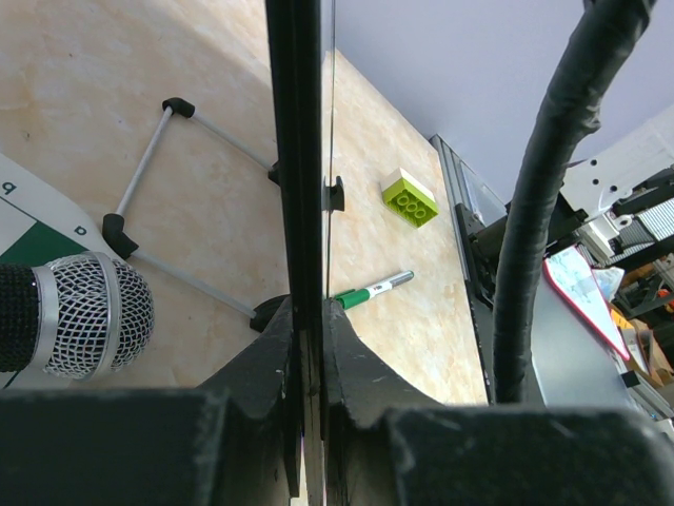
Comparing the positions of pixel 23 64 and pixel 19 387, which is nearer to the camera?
pixel 19 387

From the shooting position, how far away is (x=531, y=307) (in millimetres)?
100

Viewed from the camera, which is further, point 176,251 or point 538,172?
point 176,251

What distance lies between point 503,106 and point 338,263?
613 mm

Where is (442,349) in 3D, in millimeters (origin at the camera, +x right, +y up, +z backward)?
(103, -94, -451)

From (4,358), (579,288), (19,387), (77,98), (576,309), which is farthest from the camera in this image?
(579,288)

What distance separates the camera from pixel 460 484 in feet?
0.101

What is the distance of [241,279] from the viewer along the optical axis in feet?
0.969

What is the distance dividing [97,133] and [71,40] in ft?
0.263

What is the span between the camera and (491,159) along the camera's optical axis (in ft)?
3.025

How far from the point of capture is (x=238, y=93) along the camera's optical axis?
41.9 centimetres

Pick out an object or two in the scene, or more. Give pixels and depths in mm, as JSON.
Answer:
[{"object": "microphone", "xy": [14, 316], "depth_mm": 144}]

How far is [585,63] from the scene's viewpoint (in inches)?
2.91

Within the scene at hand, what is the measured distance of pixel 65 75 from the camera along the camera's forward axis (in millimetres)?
273

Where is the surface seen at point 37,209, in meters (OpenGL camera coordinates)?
(-0.145, 0.021, -0.210)

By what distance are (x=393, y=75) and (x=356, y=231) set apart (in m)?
0.476

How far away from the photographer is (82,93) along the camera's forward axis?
27.6 centimetres

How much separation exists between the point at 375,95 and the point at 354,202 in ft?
1.119
